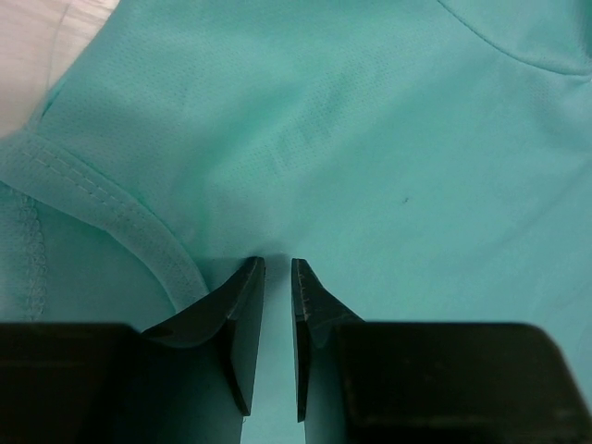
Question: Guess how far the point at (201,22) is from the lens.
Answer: 11.1 centimeters

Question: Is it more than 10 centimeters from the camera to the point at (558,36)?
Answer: yes

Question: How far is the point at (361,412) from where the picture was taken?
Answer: 3.0 centimeters

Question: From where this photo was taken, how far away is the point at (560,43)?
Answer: 16.5 centimeters

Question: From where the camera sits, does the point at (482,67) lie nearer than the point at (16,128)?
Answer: no

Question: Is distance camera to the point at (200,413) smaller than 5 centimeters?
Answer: no

